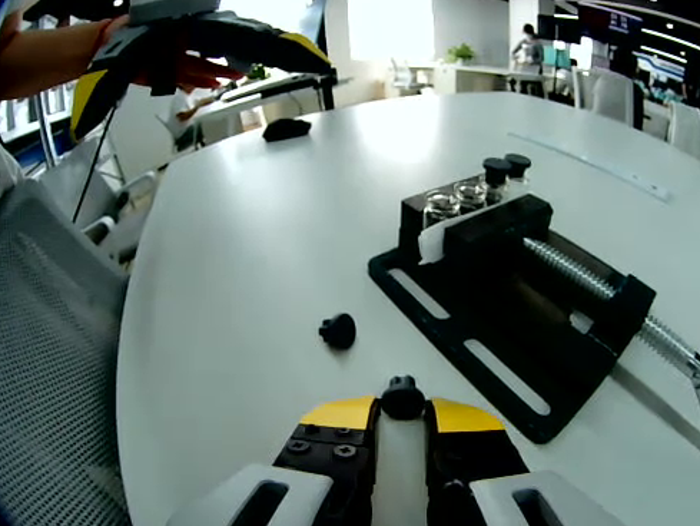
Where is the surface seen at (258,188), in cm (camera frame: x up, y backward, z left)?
(8.8, -35.0, 11.3)

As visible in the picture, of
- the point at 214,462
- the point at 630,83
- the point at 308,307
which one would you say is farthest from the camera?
the point at 630,83

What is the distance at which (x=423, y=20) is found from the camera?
387.1 cm

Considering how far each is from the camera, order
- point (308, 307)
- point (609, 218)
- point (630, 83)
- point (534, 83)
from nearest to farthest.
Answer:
point (308, 307) → point (609, 218) → point (630, 83) → point (534, 83)

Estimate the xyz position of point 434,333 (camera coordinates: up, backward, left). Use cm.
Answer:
(-3.6, -14.8, -4.2)

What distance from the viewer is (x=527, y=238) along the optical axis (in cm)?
14.7

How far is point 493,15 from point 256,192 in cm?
671.1

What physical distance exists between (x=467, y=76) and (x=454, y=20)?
216.1 cm

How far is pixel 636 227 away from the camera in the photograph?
194 millimetres

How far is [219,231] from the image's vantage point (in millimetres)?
280

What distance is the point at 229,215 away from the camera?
303mm

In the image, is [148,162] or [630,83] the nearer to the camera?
[630,83]

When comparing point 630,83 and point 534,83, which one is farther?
point 534,83

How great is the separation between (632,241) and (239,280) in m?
0.328

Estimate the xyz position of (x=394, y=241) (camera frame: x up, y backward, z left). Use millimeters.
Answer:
(16, -225, -33)

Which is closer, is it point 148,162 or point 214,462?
point 214,462

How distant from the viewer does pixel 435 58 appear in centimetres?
433.7

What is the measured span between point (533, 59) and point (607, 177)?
14.057 feet

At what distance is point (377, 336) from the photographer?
0.159 meters

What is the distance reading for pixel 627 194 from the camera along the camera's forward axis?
24.5cm

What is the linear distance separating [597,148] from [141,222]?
1692mm

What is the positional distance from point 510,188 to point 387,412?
150 millimetres

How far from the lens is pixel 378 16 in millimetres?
3647
